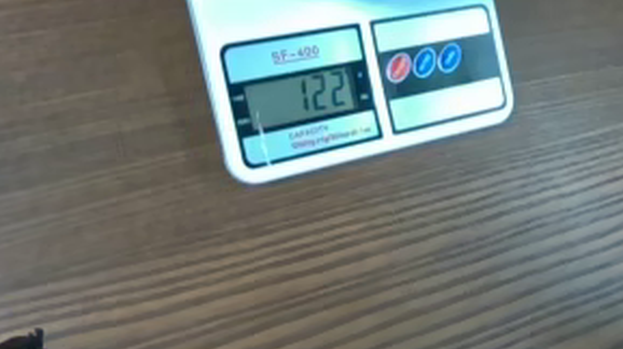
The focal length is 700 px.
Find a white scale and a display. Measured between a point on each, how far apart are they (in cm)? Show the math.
White scale: at (356, 65), depth ≈ 32.8 cm
Display: at (309, 98), depth ≈ 31.7 cm
Gap across the image ≈ 2.6 cm
Depth gap = 32.8 − 31.7 = 1.1 cm
Distance = √(gap across the image² + depth gap²) = √(2.6² + 1.1²) = 2.8 cm
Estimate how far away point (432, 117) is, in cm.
34.4
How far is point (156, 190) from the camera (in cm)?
30.2
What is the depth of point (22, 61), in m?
0.290
